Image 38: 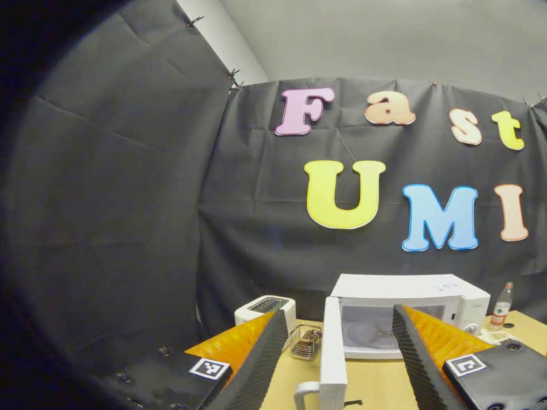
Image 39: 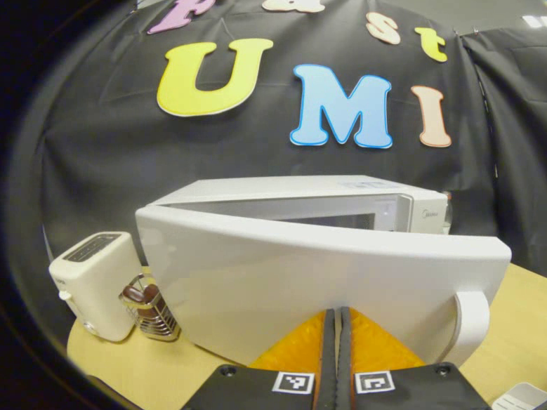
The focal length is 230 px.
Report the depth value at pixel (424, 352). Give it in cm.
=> 11.9 cm
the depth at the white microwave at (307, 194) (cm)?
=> 25.7 cm
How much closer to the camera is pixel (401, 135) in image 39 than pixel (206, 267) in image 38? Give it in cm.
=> 36.3 cm
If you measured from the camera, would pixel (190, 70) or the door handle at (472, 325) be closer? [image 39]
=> the door handle at (472, 325)
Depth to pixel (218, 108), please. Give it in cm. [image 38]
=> 116.4 cm
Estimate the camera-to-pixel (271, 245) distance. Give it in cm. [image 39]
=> 14.4 cm
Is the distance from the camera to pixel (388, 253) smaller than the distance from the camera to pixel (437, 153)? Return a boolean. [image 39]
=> true
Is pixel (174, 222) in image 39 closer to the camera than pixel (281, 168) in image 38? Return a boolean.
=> true
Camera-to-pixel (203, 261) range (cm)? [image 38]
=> 102.6 cm
